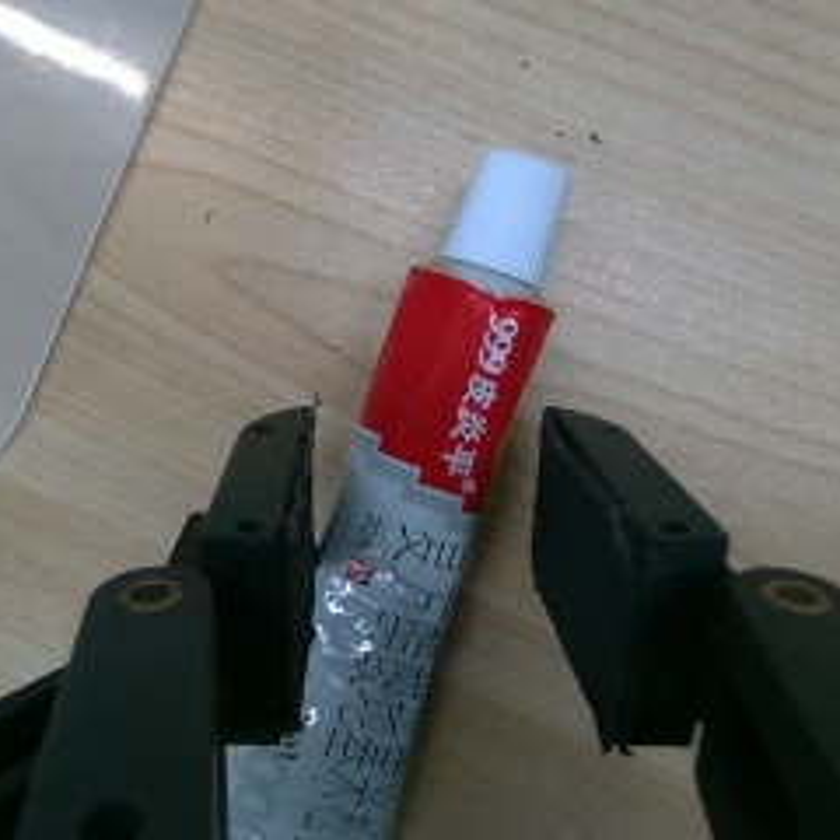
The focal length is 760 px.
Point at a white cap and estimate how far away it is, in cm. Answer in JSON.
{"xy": [502, 239], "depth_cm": 10.6}
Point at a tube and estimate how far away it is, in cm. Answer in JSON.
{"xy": [316, 785], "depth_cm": 10.2}
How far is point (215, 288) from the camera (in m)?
0.123
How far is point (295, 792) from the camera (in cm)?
10.7
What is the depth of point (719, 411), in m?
0.118
